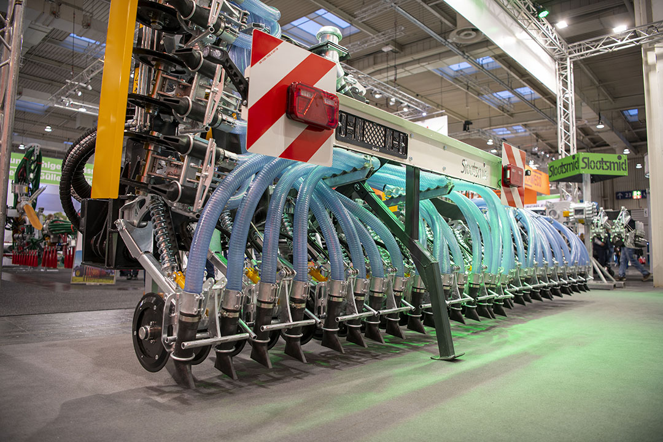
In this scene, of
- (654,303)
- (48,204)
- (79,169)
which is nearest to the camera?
(79,169)

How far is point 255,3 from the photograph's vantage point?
2584mm

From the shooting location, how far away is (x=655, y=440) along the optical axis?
1515 mm

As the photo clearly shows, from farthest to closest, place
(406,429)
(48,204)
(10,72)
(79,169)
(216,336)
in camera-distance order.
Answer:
(48,204), (10,72), (79,169), (216,336), (406,429)

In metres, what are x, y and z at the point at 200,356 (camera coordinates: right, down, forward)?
(-0.63, 0.65, 2.07)

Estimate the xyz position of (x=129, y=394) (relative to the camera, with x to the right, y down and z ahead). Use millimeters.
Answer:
(-921, 792, 1975)

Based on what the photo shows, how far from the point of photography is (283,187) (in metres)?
2.50

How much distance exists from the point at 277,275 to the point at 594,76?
15.5m

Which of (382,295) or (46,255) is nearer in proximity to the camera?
(382,295)

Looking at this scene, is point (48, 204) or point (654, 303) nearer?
point (654, 303)

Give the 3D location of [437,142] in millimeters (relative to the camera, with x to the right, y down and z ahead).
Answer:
(694, -513, 2834)

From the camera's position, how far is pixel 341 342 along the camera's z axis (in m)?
3.12

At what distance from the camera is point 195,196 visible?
2.07m

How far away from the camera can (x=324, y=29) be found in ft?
9.89

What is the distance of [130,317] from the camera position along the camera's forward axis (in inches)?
167

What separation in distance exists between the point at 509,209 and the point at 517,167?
4.79 feet

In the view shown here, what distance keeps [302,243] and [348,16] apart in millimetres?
9075

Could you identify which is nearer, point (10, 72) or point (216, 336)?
point (216, 336)

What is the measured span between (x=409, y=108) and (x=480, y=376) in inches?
483

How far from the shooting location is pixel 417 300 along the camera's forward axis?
3191 mm

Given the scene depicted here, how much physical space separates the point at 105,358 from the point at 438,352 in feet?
6.83

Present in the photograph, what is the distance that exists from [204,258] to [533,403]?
1605 millimetres

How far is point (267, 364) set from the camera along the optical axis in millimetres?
2223
